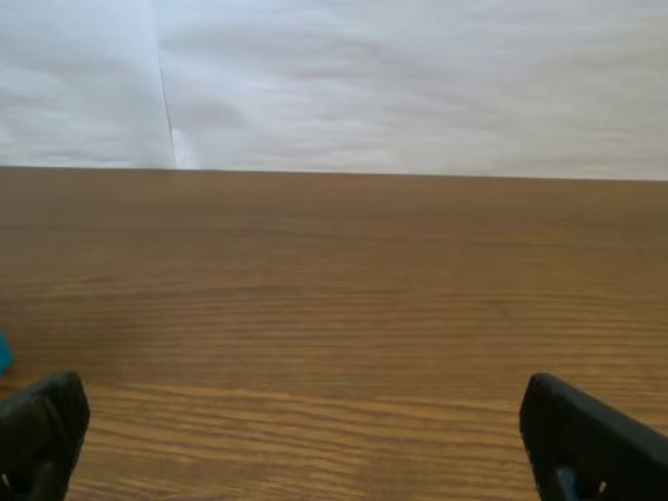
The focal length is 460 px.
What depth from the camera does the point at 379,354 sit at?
0.350m

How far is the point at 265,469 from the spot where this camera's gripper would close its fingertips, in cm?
19.6

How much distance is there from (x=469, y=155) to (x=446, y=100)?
0.083m

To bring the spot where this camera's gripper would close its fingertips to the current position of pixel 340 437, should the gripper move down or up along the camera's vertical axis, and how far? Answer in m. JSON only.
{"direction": "down", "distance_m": 0.087}

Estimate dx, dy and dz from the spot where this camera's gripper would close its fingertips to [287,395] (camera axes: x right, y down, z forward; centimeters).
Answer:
(-2.6, 6.9, 21.3)

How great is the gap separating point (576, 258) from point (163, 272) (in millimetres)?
410

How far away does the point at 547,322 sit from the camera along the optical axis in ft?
1.281

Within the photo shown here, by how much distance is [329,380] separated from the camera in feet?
1.069

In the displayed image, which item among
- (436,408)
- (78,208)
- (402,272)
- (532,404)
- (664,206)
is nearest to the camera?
(532,404)

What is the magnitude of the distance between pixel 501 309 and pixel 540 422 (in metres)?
0.326

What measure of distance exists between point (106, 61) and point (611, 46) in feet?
1.990

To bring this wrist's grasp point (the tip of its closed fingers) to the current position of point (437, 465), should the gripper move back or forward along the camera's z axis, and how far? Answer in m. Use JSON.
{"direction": "forward", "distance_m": 0.175}

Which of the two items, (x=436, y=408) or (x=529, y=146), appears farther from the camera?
(x=529, y=146)

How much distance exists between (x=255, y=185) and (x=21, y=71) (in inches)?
13.44

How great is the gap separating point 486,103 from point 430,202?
14.4 cm

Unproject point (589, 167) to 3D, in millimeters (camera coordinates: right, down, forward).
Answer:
(337, -110, 630)

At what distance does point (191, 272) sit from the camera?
1.407ft

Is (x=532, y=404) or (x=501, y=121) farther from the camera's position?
(x=501, y=121)

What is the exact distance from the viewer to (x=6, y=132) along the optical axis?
614mm

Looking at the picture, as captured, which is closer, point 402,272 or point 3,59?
point 402,272

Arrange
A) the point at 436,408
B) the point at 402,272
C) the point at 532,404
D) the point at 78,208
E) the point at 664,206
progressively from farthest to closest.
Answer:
1. the point at 664,206
2. the point at 78,208
3. the point at 402,272
4. the point at 436,408
5. the point at 532,404

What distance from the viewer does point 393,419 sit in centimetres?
30.0

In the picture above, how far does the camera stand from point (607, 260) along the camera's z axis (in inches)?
18.59

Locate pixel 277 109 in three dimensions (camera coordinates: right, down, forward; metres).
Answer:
(-0.074, -0.184, 0.590)

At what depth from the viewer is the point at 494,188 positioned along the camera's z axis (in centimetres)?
60.8

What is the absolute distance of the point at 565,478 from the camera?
0.088 meters

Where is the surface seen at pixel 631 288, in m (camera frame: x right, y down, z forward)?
(0.271, 0.035, 0.435)
